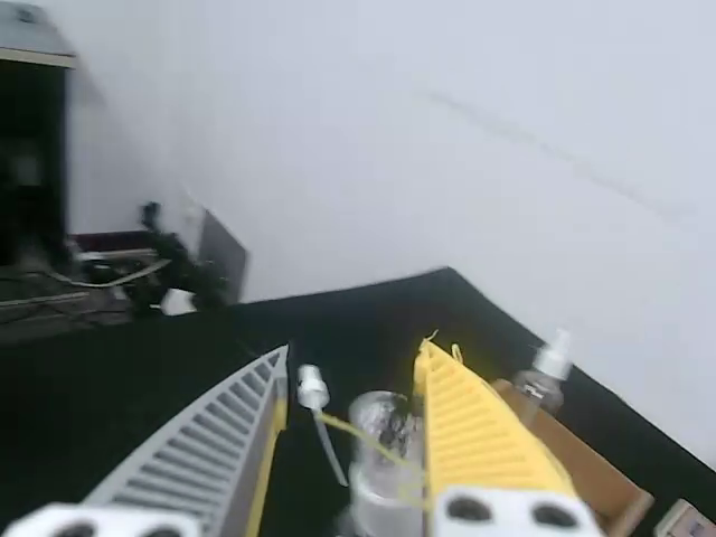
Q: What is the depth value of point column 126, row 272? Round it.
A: about 177 centimeters
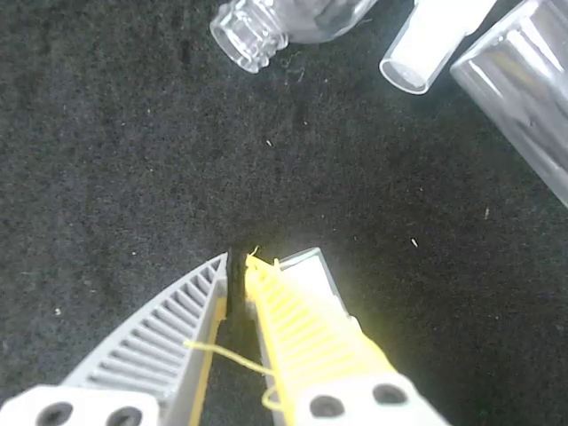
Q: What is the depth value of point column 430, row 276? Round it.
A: about 14 centimeters
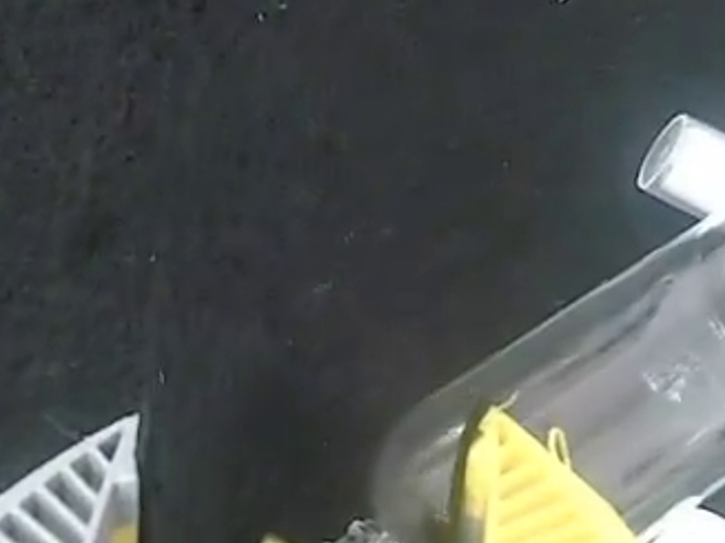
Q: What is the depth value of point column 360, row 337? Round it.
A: about 20 centimeters
